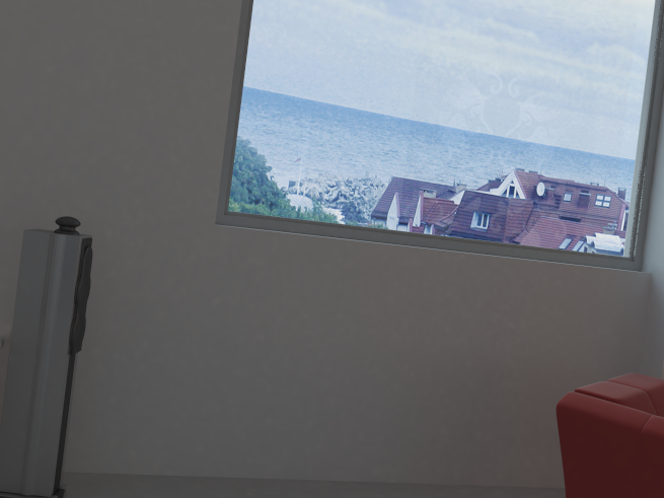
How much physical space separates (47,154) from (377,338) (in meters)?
1.80

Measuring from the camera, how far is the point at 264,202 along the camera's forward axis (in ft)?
14.6

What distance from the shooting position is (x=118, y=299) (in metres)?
4.20

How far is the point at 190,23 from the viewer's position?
417 centimetres

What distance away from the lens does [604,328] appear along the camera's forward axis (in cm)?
484

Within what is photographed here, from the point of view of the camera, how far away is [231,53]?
423cm

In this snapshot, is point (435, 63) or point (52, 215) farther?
point (435, 63)

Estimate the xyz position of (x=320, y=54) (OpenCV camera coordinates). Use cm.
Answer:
(-6, -97, 447)

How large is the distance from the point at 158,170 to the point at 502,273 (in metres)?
1.83

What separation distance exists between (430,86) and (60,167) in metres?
1.88

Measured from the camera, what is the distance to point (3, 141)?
4019mm

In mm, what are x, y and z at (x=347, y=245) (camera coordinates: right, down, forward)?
(76, -16, 4448)

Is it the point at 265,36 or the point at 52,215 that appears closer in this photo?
the point at 52,215

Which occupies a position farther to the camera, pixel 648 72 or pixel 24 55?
pixel 648 72

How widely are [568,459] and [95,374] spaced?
2.14 metres

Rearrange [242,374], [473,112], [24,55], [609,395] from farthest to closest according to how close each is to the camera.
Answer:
[473,112]
[242,374]
[24,55]
[609,395]

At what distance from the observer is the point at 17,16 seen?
3.99m

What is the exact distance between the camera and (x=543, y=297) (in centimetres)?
474

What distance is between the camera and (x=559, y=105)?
4816 millimetres

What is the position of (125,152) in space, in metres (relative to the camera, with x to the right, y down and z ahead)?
(-0.95, -0.44, 4.15)

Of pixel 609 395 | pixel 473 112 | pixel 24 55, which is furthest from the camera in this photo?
pixel 473 112

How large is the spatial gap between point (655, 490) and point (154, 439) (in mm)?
2245

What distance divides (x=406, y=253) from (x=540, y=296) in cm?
80
